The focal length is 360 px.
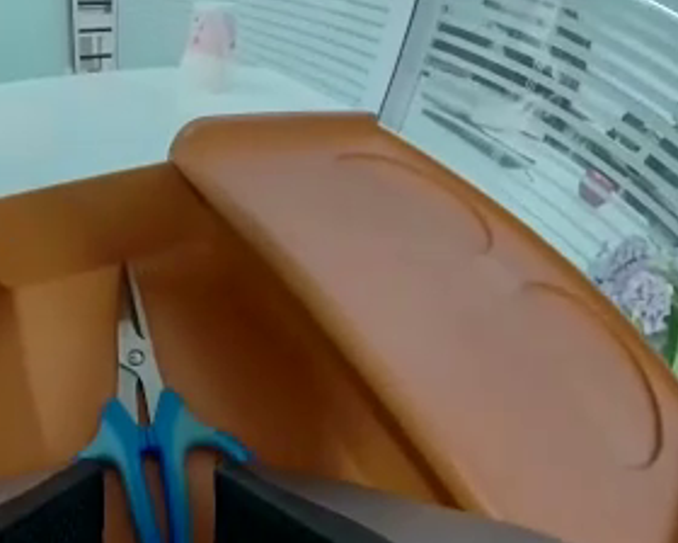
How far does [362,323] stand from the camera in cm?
11.7

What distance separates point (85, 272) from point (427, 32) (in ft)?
1.637

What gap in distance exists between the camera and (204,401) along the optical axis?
13.5 cm

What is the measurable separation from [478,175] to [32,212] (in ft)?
1.562

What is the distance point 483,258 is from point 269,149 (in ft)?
0.358

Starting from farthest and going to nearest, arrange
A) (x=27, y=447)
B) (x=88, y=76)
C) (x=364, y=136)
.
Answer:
(x=88, y=76)
(x=364, y=136)
(x=27, y=447)

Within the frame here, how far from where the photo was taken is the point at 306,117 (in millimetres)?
190

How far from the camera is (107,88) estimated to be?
0.360 metres

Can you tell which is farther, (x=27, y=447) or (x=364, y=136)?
(x=364, y=136)

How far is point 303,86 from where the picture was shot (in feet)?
1.878

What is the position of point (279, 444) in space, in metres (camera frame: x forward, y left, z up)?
(0.142, 0.020, -0.070)

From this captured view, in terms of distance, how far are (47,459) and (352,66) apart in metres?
0.587

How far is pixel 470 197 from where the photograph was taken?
20.4cm

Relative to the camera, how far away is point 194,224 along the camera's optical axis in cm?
17.9

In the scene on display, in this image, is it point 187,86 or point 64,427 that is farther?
point 187,86

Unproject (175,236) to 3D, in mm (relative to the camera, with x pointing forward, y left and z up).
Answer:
(175, 82, 19)

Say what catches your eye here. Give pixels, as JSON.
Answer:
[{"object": "scissors", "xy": [139, 469]}]

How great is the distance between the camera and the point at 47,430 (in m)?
0.096
